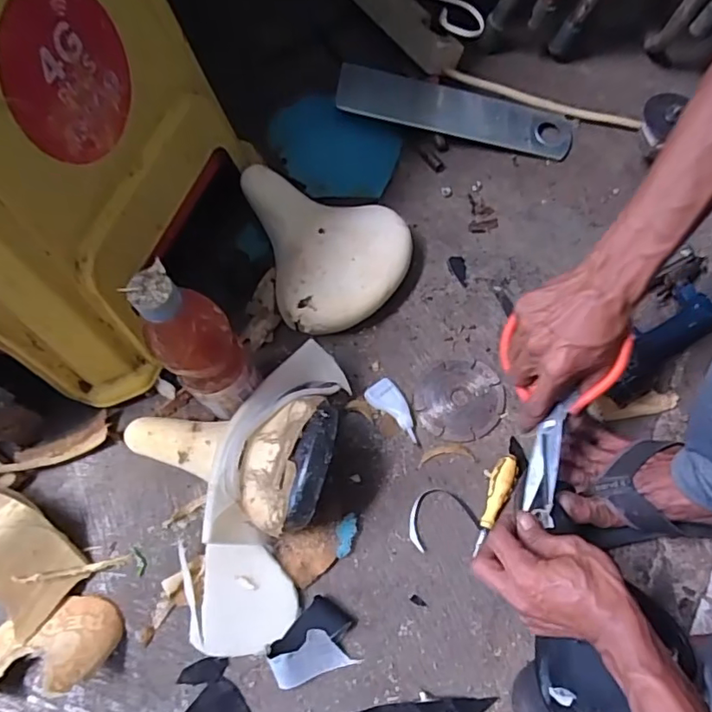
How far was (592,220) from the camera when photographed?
2.334ft

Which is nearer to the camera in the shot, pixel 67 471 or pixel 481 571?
pixel 481 571

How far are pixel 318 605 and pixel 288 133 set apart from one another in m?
0.571

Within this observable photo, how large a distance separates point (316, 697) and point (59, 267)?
17.50 inches

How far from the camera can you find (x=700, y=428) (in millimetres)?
423

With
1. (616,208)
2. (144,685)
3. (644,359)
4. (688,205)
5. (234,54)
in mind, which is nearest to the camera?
(688,205)

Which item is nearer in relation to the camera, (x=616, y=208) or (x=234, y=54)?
(x=616, y=208)

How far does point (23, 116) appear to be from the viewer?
44.1 centimetres

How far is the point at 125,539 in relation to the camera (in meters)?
0.576

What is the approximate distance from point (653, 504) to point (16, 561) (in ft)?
1.965

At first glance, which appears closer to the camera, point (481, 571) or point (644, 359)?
point (481, 571)

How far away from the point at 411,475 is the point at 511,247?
1.041 ft

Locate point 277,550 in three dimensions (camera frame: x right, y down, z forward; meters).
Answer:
(-0.077, 0.199, 0.551)

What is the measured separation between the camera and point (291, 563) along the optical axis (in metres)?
0.546

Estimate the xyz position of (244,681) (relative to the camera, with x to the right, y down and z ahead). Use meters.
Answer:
(-0.105, 0.312, 0.510)

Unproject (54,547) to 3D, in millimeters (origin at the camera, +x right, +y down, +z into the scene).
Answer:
(-285, 186, 545)

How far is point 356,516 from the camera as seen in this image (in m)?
0.566

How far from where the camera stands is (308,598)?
1.744 feet

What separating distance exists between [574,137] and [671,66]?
0.756 ft

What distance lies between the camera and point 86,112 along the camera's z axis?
1.593 feet

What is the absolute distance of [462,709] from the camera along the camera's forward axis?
19.08 inches

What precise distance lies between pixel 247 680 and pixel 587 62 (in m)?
0.902

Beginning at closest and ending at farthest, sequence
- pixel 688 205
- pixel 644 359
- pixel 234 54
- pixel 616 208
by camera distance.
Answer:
1. pixel 688 205
2. pixel 644 359
3. pixel 616 208
4. pixel 234 54
